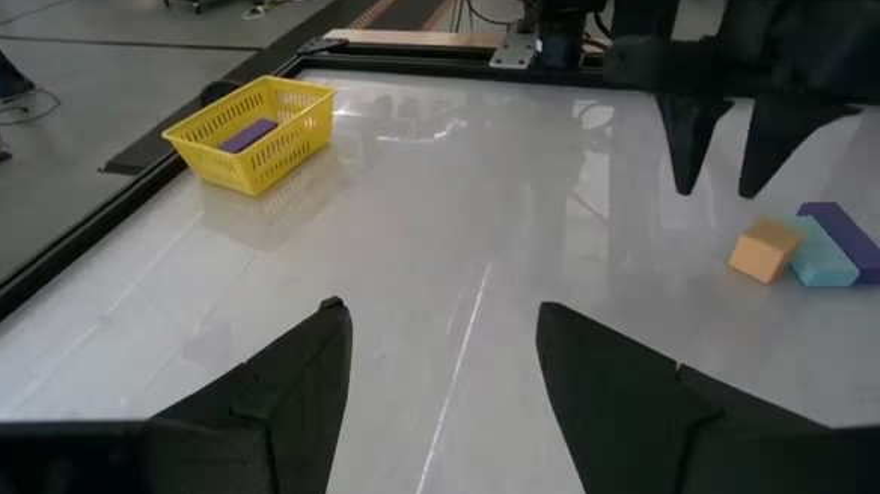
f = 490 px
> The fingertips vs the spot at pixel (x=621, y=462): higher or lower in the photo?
The fingertips are higher in the photo.
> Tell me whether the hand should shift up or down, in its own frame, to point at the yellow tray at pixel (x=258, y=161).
For pointing at the yellow tray at pixel (x=258, y=161), the required vertical shift in the gripper's own frame is down.
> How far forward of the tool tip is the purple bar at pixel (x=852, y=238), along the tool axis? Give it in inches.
About 9.1 inches.
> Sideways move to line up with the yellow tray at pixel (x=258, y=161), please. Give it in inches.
Roughly 5.9 inches to the left.
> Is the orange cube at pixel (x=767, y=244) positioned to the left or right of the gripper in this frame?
Right, no doubt.
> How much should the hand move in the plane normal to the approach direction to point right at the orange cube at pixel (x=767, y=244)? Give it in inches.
Aligning the claw with the orange cube at pixel (x=767, y=244) in the end effector's frame takes 9.5 inches to the right and 2.5 inches down.
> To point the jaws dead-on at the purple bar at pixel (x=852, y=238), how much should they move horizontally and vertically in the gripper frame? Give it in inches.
The in-plane displacement from the gripper axis to the purple bar at pixel (x=852, y=238) amounts to 12.3 inches to the right and 2.6 inches down.
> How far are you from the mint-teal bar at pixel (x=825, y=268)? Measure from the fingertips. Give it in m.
Approximately 0.357 meters.
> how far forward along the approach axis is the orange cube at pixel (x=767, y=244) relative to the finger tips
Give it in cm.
Around 21.6 centimeters to go.
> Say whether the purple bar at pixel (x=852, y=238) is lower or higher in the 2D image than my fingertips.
The purple bar at pixel (x=852, y=238) is higher in the 2D image.
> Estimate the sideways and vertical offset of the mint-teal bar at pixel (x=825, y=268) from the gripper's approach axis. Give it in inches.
Shift 11.0 inches to the right and 3.1 inches down.
